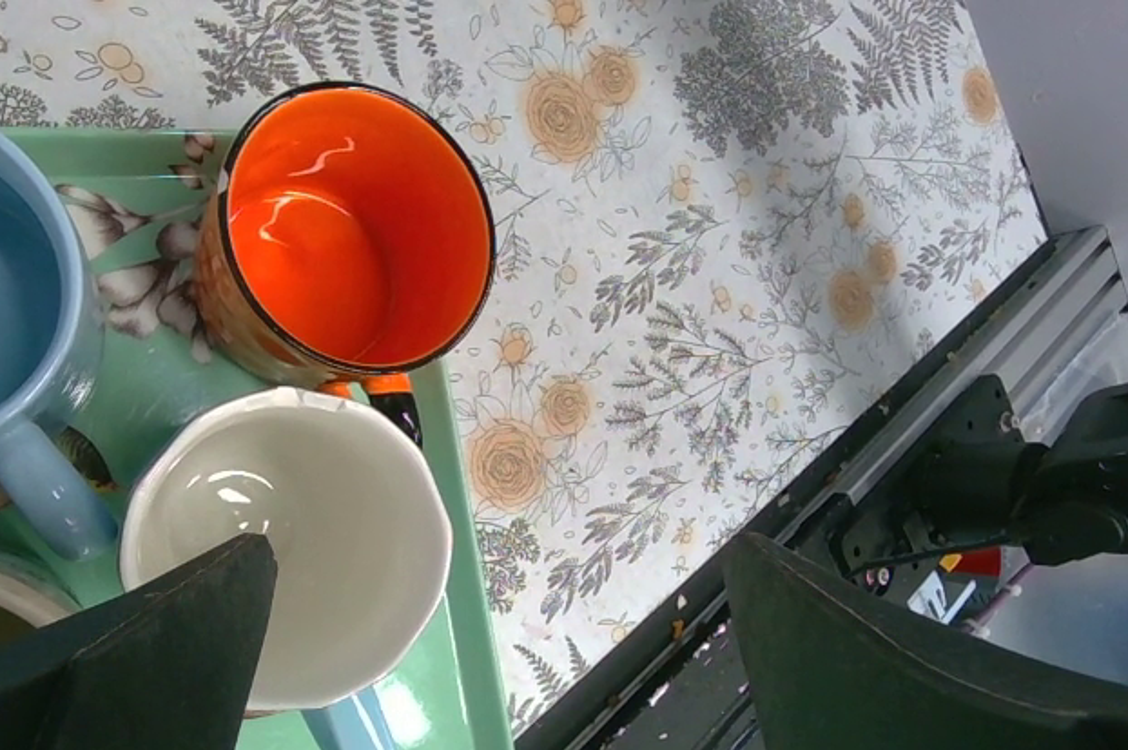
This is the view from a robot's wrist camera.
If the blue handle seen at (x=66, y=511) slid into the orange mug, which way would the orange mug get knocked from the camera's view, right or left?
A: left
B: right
B
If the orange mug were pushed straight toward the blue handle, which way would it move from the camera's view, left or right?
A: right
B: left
B
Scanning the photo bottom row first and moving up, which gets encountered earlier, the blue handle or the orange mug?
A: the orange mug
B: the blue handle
B
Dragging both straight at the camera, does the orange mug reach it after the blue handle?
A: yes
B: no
A
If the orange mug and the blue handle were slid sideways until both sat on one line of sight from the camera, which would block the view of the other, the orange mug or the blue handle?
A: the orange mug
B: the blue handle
B
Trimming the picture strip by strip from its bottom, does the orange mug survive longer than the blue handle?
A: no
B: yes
B
